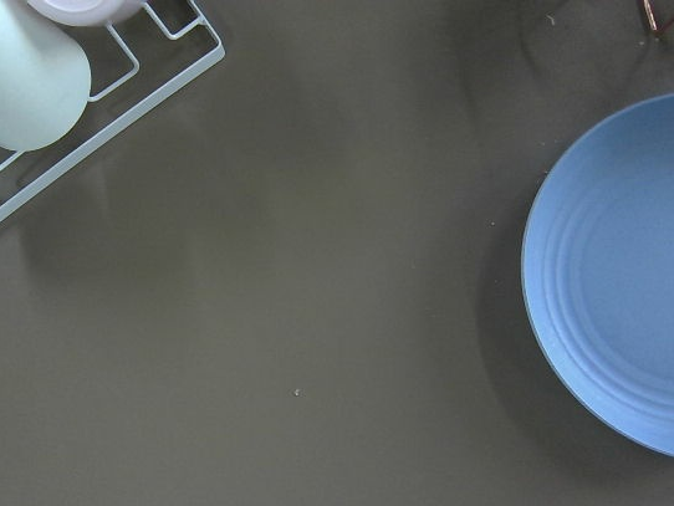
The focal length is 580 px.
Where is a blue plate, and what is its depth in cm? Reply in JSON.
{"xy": [597, 251], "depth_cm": 37.3}
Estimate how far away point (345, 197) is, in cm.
39.6
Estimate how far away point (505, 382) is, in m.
0.374
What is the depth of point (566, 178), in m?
0.362
